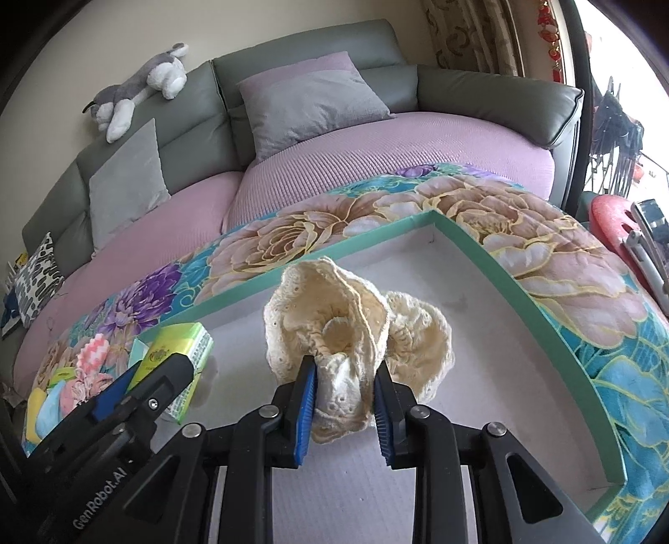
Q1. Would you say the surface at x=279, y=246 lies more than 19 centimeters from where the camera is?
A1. yes

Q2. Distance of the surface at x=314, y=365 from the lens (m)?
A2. roughly 0.109 meters

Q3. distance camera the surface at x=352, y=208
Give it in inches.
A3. roughly 11.3 inches

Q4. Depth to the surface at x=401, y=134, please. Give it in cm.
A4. roughly 46.5 centimeters

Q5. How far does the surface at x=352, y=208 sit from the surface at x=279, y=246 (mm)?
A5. roughly 95 millimeters

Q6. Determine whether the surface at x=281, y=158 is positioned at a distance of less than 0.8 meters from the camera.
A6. yes

